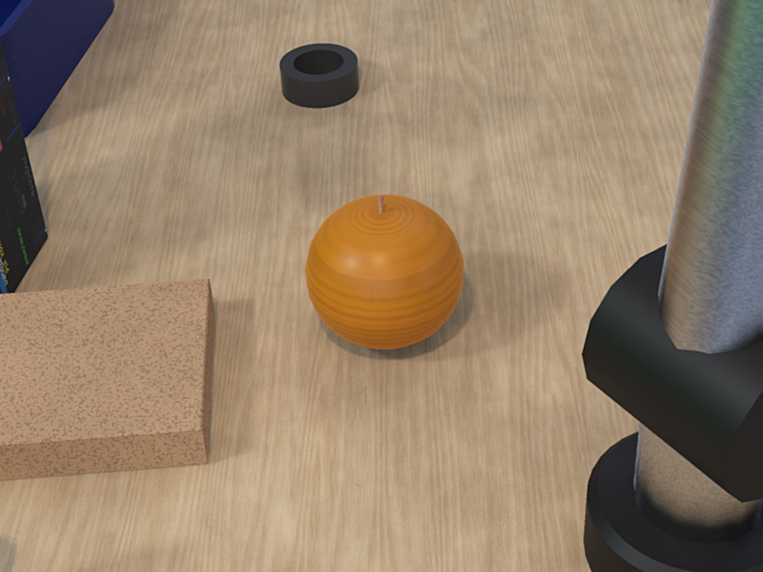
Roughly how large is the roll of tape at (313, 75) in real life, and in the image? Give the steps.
True span ~ 4.9 cm
Endpoints: (280, 79), (358, 71)
Apparent span = sqrt((358 - 280)**2 + (79 - 71)**2) = 78 px
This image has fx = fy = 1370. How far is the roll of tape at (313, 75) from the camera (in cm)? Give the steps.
Depth = focal length * true span / apparent span = 1370 * 4.9 / 78 = 86.1 cm
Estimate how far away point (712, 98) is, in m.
0.428
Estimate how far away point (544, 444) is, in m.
0.618
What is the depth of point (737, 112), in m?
0.421
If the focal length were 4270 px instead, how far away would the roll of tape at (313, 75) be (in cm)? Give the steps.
Depth = focal length * true span / apparent span = 4270 * 4.9 / 78 = 268.2 cm
